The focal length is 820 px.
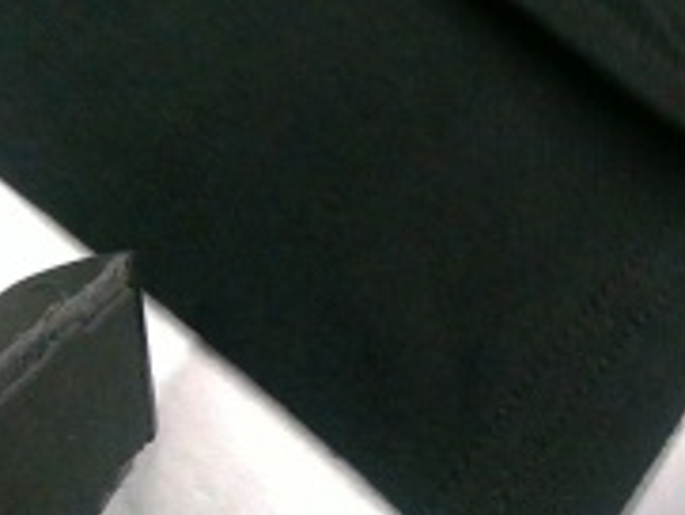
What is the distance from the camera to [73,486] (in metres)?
0.077

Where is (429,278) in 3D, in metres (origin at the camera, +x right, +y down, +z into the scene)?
(0.012, 0.003, 0.109)

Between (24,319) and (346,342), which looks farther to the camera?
(346,342)

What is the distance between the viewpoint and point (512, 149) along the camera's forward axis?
11.8 centimetres

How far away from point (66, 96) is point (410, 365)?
0.060m

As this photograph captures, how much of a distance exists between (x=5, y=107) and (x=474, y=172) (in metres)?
0.064

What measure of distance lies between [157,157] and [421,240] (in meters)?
0.037

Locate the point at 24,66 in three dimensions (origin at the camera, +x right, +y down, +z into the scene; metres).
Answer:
(-0.043, -0.027, 0.120)

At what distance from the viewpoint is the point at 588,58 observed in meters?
0.124

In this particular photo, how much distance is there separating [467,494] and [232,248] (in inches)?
1.69

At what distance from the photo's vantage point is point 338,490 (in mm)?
98

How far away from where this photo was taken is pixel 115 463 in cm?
8.5

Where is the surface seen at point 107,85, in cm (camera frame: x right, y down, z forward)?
(-3.2, -2.4, 11.9)

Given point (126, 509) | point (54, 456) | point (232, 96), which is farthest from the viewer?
point (232, 96)

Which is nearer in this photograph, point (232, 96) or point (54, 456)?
point (54, 456)

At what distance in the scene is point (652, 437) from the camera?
0.100m

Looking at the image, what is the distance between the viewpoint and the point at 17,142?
0.378ft

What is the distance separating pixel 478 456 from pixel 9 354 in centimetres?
5.4

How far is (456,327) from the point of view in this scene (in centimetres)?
10.6

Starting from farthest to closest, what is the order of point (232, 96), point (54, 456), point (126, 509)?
point (232, 96) > point (126, 509) > point (54, 456)

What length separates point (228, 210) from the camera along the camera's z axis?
0.368ft

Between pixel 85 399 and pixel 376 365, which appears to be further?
pixel 376 365

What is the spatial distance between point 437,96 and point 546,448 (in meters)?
0.053
